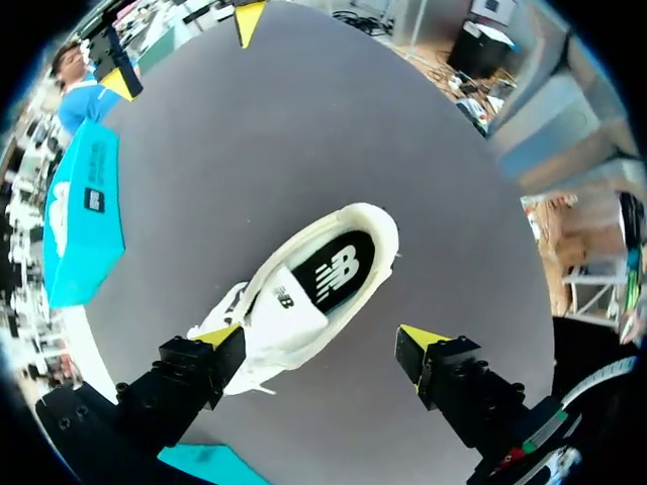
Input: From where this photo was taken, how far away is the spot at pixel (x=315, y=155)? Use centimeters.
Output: 26.0 centimeters
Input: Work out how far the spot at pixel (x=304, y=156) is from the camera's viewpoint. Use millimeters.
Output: 261 millimeters
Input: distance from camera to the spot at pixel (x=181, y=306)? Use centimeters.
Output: 25.6 centimeters
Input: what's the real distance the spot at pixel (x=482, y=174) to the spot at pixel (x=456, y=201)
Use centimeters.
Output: 7.8 centimeters
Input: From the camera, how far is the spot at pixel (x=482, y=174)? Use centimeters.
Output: 24.0 centimeters
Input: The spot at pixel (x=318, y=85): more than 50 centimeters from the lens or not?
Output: no
